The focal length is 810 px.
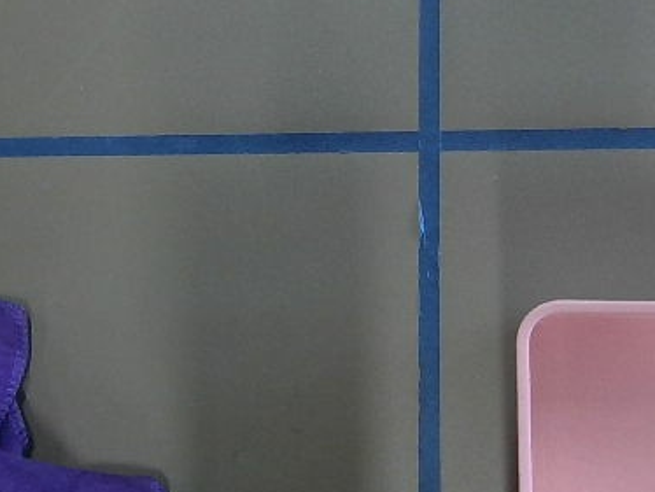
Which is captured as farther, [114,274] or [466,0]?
[114,274]

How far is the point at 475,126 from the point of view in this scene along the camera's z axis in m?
0.386

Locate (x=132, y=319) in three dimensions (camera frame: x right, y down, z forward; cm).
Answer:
(-9.7, 3.6, 41.1)

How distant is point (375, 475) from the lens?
39.0 cm

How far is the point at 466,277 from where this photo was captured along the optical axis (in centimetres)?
38.5

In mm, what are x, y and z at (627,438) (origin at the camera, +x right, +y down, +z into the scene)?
(136, 87, 370)

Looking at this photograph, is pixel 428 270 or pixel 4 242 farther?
pixel 4 242

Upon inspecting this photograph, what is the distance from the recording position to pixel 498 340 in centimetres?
38.2

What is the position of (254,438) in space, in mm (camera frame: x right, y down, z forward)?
(-35, 93, 400)

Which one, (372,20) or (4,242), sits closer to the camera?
(372,20)

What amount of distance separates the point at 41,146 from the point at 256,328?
0.146 meters

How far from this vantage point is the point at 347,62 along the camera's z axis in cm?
39.6

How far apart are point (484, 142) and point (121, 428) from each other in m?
0.227

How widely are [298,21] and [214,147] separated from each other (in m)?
0.076

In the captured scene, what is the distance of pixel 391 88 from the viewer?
1.286ft

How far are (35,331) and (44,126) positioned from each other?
0.344ft

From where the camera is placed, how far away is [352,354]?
1.289 ft

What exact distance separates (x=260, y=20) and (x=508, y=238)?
0.164 m

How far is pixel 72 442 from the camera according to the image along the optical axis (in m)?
0.417

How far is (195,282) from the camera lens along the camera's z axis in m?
0.405

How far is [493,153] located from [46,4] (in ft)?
0.797
